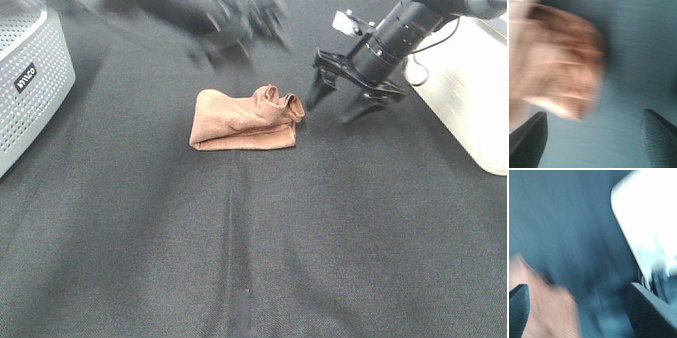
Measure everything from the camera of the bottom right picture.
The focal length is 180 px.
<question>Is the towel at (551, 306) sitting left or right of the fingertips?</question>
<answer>left</answer>
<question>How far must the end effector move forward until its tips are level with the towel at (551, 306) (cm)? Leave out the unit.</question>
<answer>13</answer>
